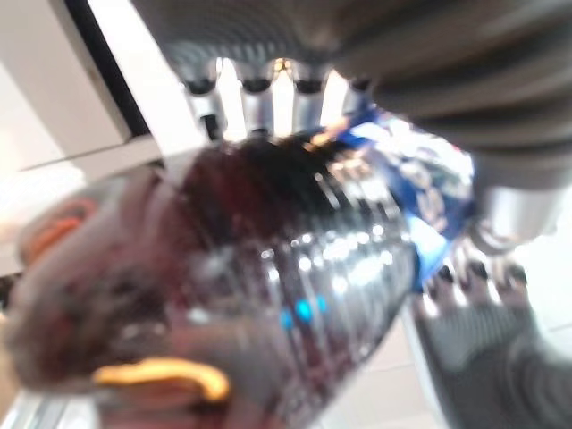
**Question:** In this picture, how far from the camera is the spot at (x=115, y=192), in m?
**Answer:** That's 0.065 meters.

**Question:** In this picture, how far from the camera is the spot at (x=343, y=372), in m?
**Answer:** That's 0.065 meters.

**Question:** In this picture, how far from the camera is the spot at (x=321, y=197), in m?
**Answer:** That's 0.068 meters.

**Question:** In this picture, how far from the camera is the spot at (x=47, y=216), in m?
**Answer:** That's 0.066 meters.

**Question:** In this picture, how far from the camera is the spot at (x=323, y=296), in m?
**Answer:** That's 0.060 meters.

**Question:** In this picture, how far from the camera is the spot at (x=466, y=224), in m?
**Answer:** That's 0.088 meters.

